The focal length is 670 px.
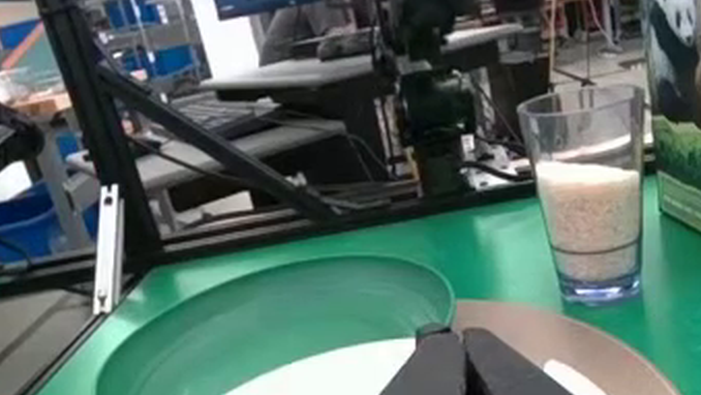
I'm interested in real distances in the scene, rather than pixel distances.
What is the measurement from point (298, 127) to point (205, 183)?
24.1 cm

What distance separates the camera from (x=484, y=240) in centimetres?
66.5

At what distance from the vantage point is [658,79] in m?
0.56

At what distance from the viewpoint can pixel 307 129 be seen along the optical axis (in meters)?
1.20

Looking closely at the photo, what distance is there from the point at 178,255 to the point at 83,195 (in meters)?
2.12

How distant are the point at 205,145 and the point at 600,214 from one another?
483 mm

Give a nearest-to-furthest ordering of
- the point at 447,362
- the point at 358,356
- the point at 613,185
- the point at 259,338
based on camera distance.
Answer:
the point at 447,362
the point at 358,356
the point at 613,185
the point at 259,338

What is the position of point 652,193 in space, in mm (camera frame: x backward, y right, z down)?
(-688, 322, -5)

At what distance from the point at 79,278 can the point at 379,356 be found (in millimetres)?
654

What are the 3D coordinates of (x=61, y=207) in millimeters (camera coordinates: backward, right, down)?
(-2698, -1126, 46)

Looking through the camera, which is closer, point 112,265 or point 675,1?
point 675,1

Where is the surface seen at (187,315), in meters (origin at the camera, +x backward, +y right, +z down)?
(-0.551, -0.132, 0.097)

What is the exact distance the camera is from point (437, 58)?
0.71 metres

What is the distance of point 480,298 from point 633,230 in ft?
0.45

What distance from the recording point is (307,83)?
1.23 metres

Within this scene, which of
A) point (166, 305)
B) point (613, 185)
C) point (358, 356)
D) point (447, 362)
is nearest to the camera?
point (447, 362)

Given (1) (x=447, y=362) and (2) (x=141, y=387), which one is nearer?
(1) (x=447, y=362)

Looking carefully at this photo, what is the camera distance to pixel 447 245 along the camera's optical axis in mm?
676

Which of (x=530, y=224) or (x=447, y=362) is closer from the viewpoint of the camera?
(x=447, y=362)

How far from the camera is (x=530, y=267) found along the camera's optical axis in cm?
57.3

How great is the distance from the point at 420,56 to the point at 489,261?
22.9cm

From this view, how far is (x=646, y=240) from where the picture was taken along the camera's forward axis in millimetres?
572

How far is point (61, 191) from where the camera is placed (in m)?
2.69
